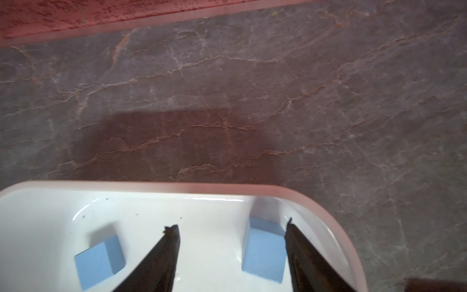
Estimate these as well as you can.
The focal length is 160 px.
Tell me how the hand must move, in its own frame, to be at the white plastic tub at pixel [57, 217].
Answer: 15.3 cm left, 3.1 cm down and 3.8 cm forward.
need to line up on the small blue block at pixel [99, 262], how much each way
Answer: 11.3 cm left and 6.0 cm down.
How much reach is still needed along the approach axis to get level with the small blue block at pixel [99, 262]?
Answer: 2.0 cm.
